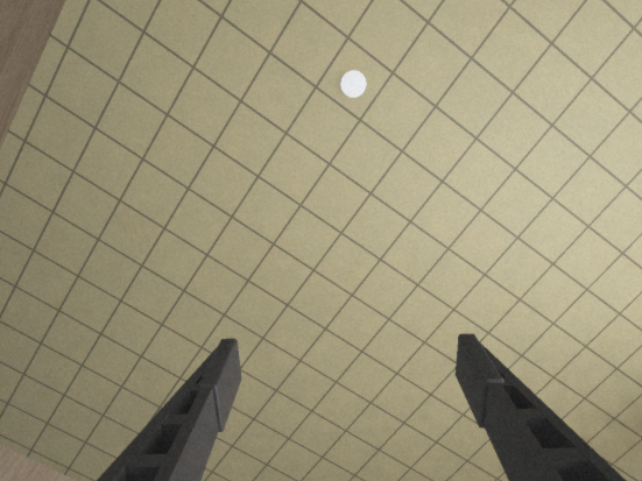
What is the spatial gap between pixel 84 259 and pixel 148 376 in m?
0.14

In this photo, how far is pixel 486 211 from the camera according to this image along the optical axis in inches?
14.11

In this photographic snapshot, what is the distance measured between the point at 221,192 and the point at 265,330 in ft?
0.49

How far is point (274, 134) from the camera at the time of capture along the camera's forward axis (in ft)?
1.13

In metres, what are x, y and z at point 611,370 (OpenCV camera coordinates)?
(0.315, 0.141, 0.407)

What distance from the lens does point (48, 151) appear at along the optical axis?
35.6 centimetres

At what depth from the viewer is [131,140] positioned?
0.35m

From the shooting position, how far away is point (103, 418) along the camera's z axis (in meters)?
0.45

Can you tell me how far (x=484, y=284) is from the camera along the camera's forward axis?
0.38m

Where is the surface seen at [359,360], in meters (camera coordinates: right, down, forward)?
(0.042, 0.129, 0.413)

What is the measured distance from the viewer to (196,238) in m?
0.38

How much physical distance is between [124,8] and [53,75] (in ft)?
0.28

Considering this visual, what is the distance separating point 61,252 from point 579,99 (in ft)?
1.66

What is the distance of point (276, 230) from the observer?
37.1 centimetres

